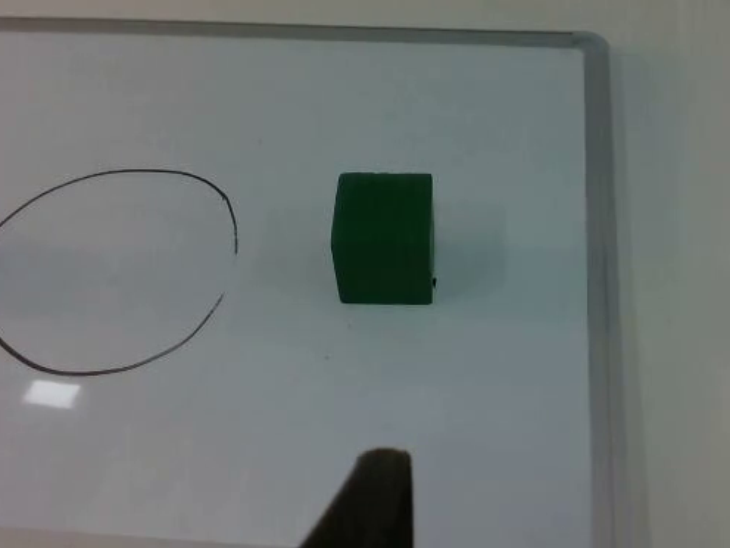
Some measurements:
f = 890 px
How wide is the green cube, so I know how far to open the claw?
[a] 1.9 in
[b] 3.4 in
Answer: a
Kindly provide the distance between the circle at (x=115, y=173) and the green cube at (x=381, y=240).
[a] 8.0 in
[b] 4.7 in
Answer: a
Which of the circle and the green cube is the camera farther from?
[a] the green cube
[b] the circle
Answer: b
